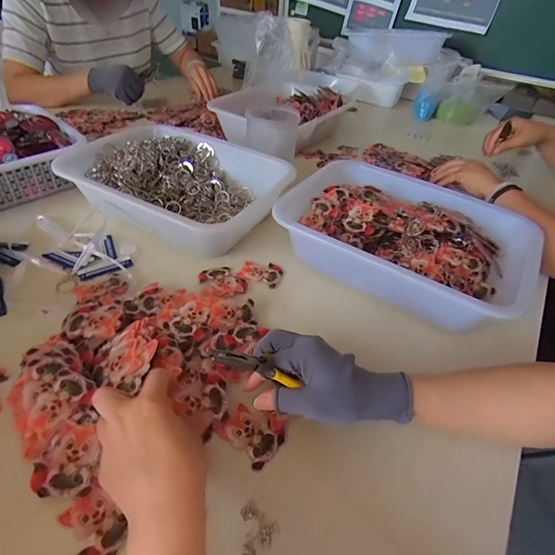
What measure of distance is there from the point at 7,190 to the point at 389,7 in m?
1.525

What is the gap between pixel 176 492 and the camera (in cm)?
23.0

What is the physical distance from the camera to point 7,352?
1.257ft

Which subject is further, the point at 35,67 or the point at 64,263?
the point at 35,67

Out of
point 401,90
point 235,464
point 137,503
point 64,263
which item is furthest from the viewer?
point 401,90

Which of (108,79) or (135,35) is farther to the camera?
(135,35)

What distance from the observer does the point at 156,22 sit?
110.8 cm

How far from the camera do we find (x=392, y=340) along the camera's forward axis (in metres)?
0.452

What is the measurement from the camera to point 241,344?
40.1 cm

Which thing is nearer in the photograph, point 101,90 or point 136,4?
point 101,90

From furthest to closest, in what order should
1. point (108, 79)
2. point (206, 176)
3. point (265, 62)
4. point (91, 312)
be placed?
point (265, 62) → point (108, 79) → point (206, 176) → point (91, 312)

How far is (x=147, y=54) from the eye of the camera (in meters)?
1.139

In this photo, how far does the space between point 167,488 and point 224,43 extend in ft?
4.578

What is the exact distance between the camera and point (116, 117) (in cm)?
88.2

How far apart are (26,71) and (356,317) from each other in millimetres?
1040

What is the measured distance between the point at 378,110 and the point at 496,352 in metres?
0.895

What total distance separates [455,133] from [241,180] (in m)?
0.677

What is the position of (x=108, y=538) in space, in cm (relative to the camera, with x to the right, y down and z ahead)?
(-13.2, 20.3, 27.5)

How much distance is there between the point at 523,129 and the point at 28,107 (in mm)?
981

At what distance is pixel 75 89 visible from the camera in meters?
0.905

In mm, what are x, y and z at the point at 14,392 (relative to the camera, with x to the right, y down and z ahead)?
(-250, 109, 336)

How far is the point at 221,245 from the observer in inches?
18.86

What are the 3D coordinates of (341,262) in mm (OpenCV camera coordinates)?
(81, -18, 446)
